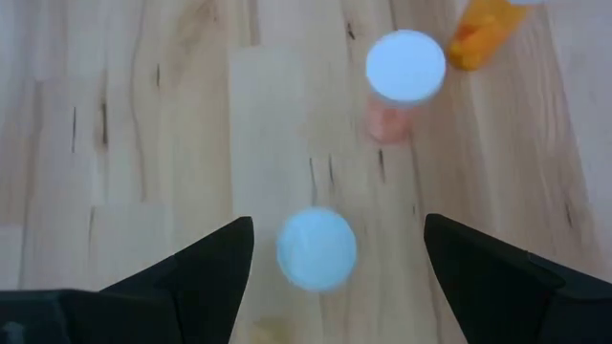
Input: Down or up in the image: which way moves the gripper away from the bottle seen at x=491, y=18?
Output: down
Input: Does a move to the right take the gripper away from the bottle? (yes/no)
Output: no
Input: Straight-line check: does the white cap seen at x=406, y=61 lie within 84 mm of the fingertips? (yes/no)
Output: yes
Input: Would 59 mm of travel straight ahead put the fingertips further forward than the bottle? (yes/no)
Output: yes
